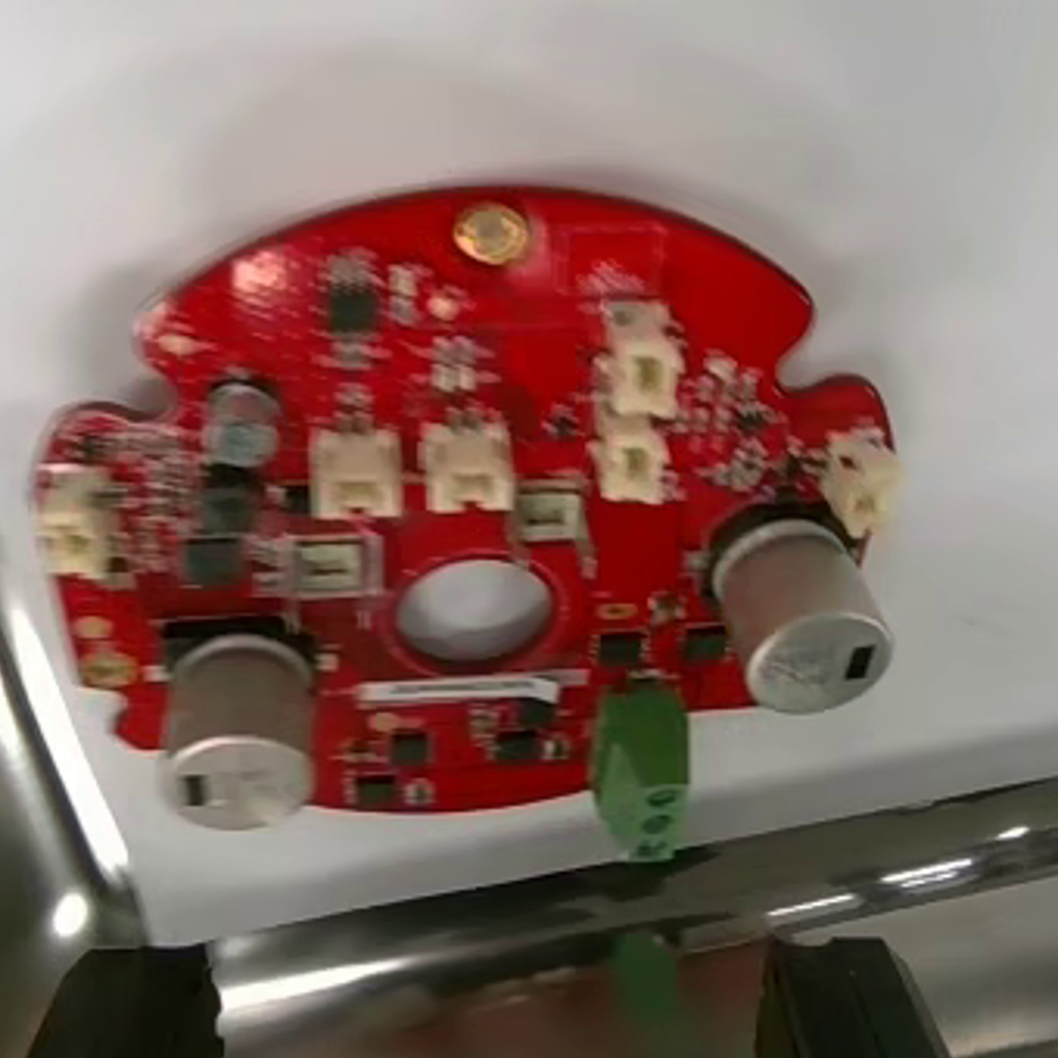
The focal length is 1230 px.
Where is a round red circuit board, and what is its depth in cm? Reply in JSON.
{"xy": [471, 514], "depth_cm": 13.2}
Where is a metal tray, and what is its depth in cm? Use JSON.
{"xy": [714, 897], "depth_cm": 17.0}
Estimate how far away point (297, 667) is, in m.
0.136
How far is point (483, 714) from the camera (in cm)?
15.1
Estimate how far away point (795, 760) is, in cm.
16.9
